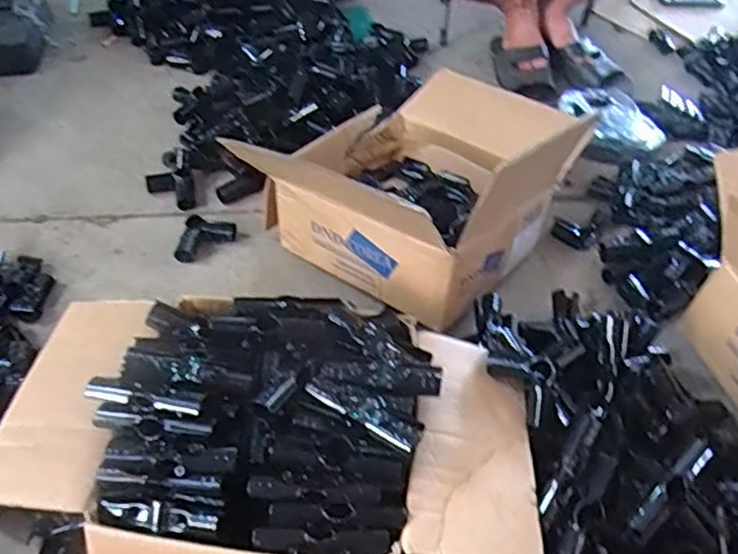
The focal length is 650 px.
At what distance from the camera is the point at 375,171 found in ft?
3.630

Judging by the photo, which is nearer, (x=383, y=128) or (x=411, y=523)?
(x=411, y=523)

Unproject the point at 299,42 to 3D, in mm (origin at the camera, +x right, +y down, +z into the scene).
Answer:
(-136, -459, 1270)

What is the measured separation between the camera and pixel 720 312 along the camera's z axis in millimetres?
861

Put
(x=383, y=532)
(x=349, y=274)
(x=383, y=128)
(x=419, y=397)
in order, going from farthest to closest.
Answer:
(x=383, y=128) → (x=349, y=274) → (x=419, y=397) → (x=383, y=532)

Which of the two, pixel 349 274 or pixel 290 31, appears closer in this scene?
pixel 349 274

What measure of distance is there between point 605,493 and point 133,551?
47.9 centimetres

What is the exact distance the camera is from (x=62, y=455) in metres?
0.673

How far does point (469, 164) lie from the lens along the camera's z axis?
1194mm

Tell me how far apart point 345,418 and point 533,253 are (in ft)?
1.744

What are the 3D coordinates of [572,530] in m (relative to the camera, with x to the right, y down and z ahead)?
(0.205, 0.255, 0.654)

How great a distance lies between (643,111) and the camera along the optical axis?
1.312 m

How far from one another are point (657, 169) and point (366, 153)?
21.48 inches

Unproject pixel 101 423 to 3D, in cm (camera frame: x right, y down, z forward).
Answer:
(-27.6, 15.1, 67.2)

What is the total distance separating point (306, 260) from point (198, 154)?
306mm

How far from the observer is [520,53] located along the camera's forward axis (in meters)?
1.401

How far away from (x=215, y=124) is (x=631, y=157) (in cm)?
77.2

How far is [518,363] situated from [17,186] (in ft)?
3.054

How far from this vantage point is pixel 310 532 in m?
0.626

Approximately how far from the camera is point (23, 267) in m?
0.983

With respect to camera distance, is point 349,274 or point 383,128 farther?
point 383,128

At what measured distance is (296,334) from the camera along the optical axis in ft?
2.431

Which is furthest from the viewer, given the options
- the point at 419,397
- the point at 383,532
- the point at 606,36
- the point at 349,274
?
the point at 606,36
